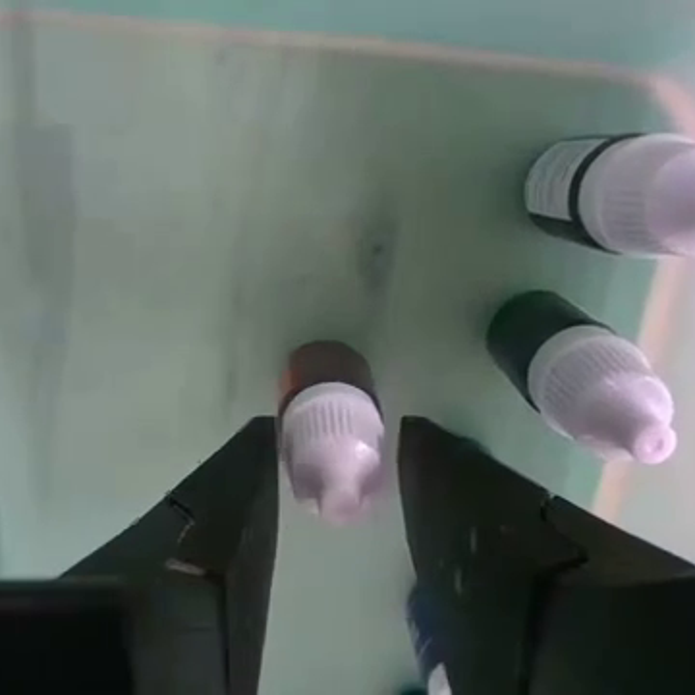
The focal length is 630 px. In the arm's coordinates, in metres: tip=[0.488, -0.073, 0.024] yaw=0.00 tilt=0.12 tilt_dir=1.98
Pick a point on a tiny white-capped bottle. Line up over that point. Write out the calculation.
Tiny white-capped bottle: pixel (634, 194)
Where the gripper would land: (350, 450)
Offset right in the picture ≈ 0.037 m
Offset up in the picture ≈ 0.044 m
Picture right, in the arm's axes = (cos(yaw), sin(yaw)) = (cos(0.00), sin(0.00)) = (1.000, 0.000)
Picture up, in the arm's axes = (-sin(yaw), cos(yaw)) = (0.000, 1.000)
Move = offset right · picture right + offset up · picture up = 0.037 · (1.000, 0.000) + 0.044 · (0.000, 1.000) = (0.037, 0.044) m
Goal = tip + move = (0.488, -0.073) + (0.037, 0.044) = (0.525, -0.029) m
Distance to move = √(0.037² + 0.044²) = 0.057 m
Lined up to begin with (within 0.02 m)? 0.057 ≥ 0.02, so no
